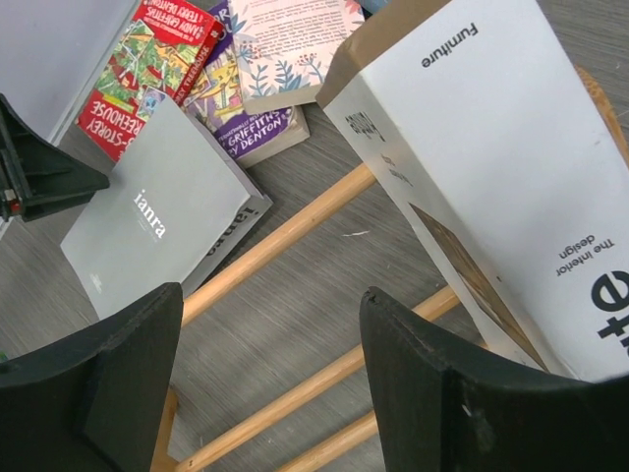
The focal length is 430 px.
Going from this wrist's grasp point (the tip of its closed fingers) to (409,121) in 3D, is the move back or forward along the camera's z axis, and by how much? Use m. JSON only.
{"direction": "back", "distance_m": 0.037}

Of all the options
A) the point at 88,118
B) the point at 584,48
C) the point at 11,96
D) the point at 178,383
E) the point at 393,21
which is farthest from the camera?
the point at 11,96

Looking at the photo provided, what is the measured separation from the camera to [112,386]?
85 mm

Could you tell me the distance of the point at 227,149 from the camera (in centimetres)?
43.2

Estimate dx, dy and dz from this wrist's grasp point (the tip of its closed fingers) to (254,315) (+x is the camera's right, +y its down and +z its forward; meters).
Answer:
(-0.043, 0.057, 0.262)

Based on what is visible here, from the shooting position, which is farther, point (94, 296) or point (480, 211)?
point (94, 296)

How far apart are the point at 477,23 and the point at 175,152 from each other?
13.69 inches

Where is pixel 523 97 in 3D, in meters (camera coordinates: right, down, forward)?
(0.051, -0.034, 0.110)

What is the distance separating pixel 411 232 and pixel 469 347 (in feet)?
0.952

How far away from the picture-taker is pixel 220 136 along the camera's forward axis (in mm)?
438

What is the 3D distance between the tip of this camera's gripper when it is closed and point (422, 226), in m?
0.125

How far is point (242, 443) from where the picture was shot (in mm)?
350

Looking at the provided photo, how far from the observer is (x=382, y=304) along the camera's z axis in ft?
0.407

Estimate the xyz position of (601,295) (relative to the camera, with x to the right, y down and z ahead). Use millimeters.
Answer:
(77, 16, 120)

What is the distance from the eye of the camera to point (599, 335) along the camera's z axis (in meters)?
0.122

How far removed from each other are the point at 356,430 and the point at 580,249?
0.250m

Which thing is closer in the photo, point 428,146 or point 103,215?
point 428,146

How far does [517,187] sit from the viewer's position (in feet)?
0.376

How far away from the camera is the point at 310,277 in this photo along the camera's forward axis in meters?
0.400

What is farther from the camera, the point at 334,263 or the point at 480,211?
the point at 334,263

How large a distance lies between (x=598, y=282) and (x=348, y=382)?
10.96 inches

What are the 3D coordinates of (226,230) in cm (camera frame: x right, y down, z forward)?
(-8.1, -0.5, 38.5)

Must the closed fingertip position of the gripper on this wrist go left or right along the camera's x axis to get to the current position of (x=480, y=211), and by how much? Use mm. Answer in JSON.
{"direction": "right", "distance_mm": 60}

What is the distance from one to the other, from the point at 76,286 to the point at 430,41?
514 mm

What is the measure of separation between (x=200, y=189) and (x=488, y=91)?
32.2cm

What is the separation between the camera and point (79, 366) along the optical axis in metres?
0.072

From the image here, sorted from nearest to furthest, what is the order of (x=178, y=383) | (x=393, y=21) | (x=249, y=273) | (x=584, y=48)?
(x=393, y=21), (x=249, y=273), (x=584, y=48), (x=178, y=383)
